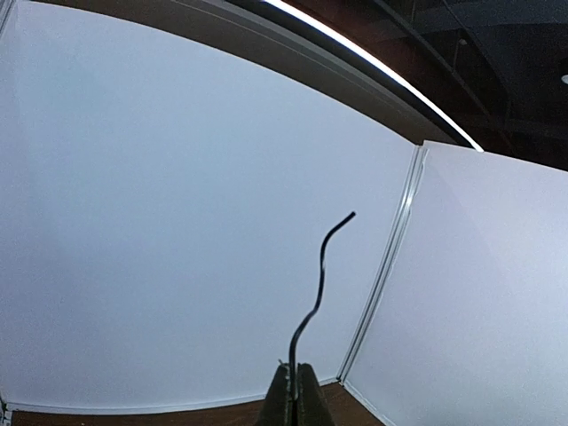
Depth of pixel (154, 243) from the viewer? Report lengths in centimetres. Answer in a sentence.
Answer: Pixel (154, 243) sits 60.0 cm from the camera.
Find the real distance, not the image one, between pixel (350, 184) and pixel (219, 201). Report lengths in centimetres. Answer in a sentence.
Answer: Pixel (219, 201) lies at a distance from pixel (350, 184) of about 38.9 cm.
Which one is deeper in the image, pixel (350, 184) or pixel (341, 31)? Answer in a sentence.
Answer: Between pixel (341, 31) and pixel (350, 184), the more distant from the lens is pixel (341, 31).
